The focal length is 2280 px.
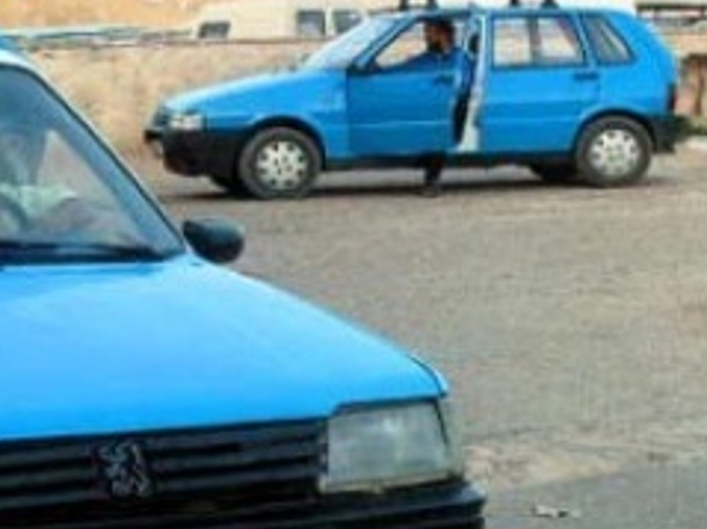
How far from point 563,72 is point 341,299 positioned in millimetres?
7371

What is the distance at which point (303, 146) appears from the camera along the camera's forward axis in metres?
18.4

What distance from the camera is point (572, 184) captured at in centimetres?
1962

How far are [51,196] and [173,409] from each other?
147 centimetres

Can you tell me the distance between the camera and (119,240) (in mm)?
5656

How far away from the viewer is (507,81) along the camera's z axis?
18.9 m

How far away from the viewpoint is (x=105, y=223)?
5.71 meters

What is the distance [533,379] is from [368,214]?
25.0ft

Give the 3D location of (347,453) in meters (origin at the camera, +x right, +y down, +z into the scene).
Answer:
(-0.01, 0.38, 4.64)

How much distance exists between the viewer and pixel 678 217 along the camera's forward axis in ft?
54.2

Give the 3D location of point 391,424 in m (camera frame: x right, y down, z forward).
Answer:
(0.08, 0.33, 4.73)

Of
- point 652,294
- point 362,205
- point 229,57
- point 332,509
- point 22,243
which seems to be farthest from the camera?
point 229,57

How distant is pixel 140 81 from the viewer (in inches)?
889

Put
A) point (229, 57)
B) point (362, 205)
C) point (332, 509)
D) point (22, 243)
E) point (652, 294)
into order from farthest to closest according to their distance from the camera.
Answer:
point (229, 57)
point (362, 205)
point (652, 294)
point (22, 243)
point (332, 509)

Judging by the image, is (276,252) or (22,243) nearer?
(22,243)

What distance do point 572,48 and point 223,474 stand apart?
15.1 metres

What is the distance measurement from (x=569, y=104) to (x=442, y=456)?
14423mm

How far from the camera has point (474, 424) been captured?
8588 millimetres

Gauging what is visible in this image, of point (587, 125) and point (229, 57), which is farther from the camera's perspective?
point (229, 57)

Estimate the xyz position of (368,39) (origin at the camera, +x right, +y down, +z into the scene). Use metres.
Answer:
(0.12, -1.85, 18.73)

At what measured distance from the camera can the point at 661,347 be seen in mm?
10497

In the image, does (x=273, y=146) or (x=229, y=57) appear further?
(x=229, y=57)

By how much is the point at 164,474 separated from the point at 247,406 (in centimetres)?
23
